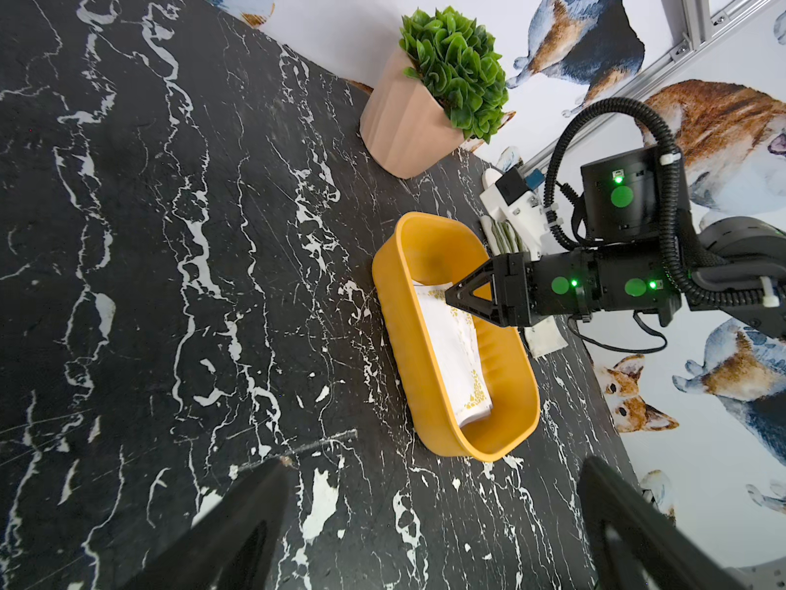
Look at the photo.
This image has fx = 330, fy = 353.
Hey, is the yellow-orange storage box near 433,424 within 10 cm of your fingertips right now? No.
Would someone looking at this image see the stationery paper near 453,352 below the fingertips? No.
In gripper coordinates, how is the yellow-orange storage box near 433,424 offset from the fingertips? Left: 0.1 cm; down: 14.6 cm; forward: 14.9 cm.
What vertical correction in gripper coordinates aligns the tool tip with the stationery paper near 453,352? Down: 13.8 cm.
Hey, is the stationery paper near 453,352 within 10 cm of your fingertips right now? No.
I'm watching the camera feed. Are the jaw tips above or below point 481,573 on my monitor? Above.
